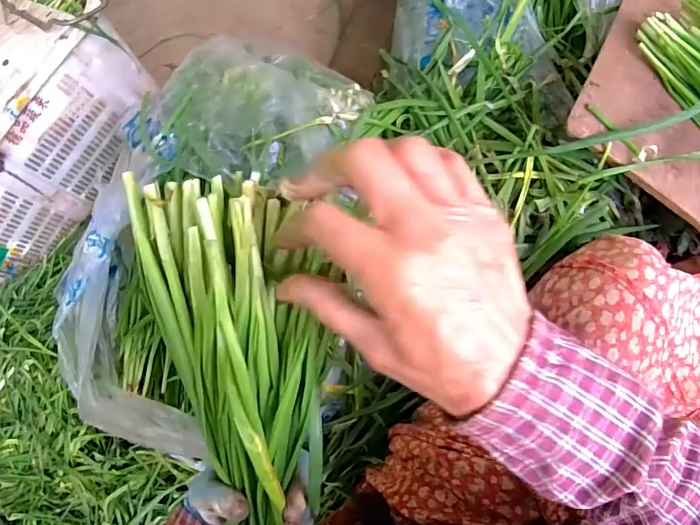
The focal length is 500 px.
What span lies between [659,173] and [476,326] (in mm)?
345

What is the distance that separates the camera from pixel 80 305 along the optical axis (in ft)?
2.10

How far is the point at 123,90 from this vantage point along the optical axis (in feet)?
2.65

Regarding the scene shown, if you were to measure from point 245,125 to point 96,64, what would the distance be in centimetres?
37.3

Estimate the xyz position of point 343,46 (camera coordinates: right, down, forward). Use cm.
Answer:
(-0.6, -43.9, 94.1)

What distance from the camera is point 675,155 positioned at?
39.4 centimetres

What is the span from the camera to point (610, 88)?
431mm

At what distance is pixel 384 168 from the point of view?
20.4 cm

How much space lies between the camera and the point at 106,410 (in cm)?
62.2

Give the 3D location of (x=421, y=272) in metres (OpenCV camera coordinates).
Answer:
(0.028, 0.004, 0.194)

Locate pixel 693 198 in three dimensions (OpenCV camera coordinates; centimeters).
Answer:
(33.4, -7.5, 39.8)

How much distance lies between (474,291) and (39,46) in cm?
77.4

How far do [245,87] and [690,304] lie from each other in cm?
58.1

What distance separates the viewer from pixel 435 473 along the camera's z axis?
16.12 inches

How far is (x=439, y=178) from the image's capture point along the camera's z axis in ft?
0.69

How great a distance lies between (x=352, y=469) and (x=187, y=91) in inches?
21.73

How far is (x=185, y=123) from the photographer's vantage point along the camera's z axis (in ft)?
1.93
